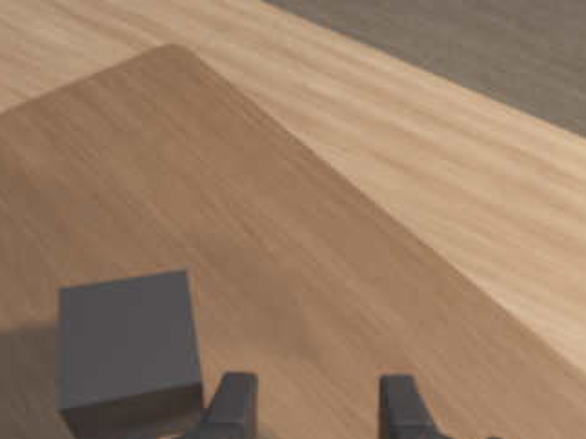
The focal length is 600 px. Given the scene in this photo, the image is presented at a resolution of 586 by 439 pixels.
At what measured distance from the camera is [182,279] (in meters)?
0.187

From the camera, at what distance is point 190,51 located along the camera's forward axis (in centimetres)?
31.4

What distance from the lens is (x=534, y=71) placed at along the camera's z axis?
1.784 metres

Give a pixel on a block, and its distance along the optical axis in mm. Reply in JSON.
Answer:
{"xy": [128, 359], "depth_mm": 170}

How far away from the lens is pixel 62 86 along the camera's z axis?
0.963 ft
